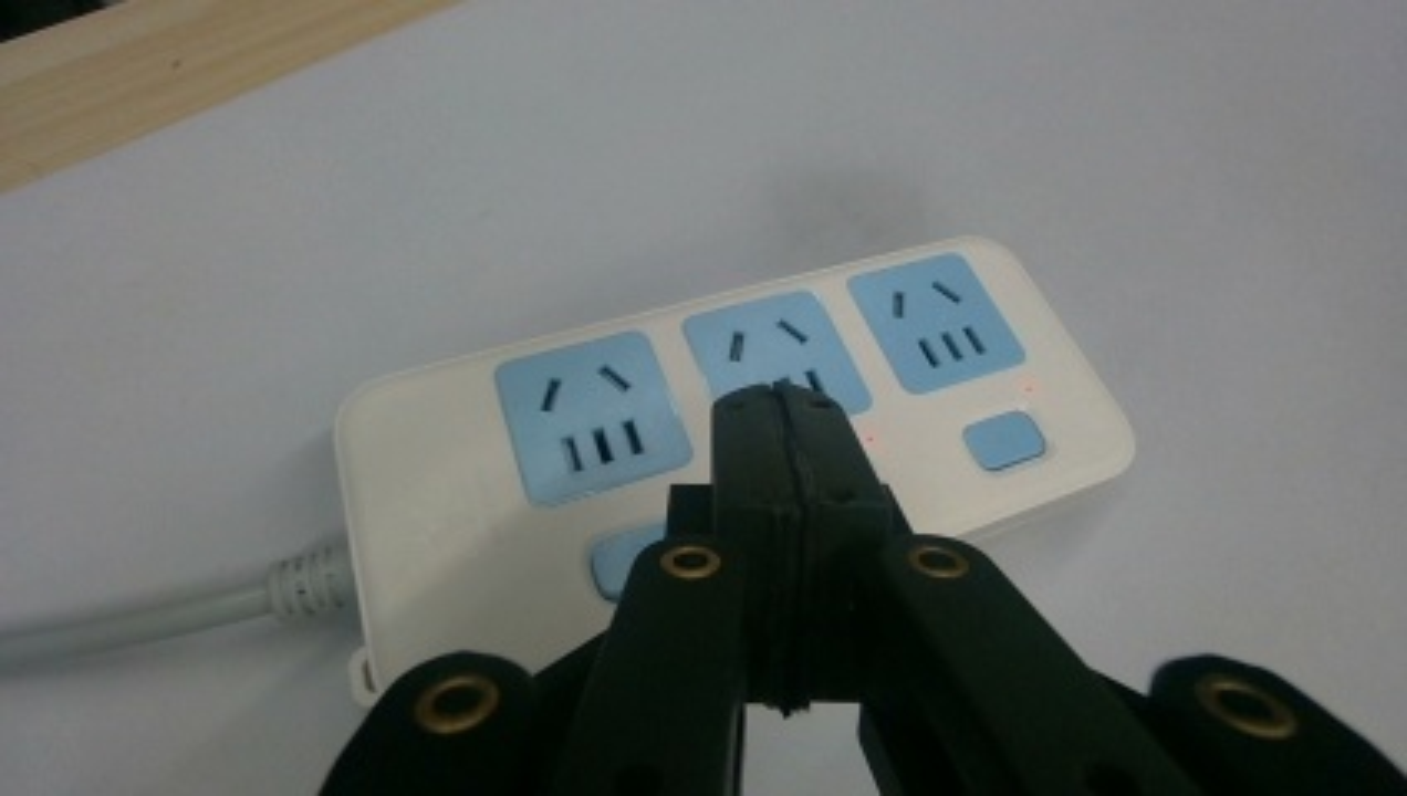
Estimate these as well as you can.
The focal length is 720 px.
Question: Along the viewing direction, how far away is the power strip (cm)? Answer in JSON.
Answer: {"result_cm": 14.4}

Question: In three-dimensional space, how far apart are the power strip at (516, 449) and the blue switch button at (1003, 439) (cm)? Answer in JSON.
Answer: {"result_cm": 10.5}

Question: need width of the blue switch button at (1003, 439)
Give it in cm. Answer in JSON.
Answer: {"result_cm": 1.2}

